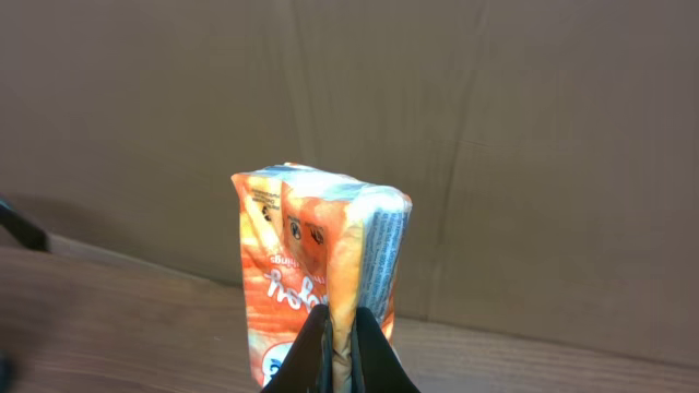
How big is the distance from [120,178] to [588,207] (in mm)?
528

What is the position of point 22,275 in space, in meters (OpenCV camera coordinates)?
(-0.587, 0.146, 0.636)

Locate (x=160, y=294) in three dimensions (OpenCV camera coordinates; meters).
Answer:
(-0.307, 0.164, 0.580)

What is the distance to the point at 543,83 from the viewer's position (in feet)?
0.812

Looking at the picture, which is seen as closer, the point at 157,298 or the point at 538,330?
the point at 538,330

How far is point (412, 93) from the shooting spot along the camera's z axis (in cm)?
27.7

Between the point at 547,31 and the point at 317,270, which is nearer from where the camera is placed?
the point at 317,270

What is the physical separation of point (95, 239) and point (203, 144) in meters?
0.384

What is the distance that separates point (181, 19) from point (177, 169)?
18.4cm

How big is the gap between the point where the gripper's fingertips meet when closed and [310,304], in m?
0.018

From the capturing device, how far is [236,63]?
0.981ft

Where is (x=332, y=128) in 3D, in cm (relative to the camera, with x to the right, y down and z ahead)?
(-1.3, -5.9, 31.7)

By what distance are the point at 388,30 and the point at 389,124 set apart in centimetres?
7.7

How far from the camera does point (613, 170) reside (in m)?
0.277

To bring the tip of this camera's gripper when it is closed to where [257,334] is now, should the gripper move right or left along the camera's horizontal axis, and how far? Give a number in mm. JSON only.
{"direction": "left", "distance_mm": 30}

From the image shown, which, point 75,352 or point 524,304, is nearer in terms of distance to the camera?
point 524,304

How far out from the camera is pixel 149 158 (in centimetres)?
41.4

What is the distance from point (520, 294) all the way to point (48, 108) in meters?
0.585

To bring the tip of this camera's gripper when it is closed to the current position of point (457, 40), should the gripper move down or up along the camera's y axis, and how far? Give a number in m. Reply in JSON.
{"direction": "up", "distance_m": 0.141}

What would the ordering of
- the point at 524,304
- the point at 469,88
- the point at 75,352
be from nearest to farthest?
the point at 469,88 → the point at 524,304 → the point at 75,352

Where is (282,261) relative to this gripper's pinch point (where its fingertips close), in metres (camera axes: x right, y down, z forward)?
(-0.020, -0.014, 0.019)

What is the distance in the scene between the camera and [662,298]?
35.8cm

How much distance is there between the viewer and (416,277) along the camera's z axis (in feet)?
1.437

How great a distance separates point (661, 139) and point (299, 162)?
29.0cm

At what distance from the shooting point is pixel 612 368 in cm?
43.6

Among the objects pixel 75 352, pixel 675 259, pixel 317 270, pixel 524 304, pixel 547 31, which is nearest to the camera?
pixel 317 270

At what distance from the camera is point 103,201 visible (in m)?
0.511
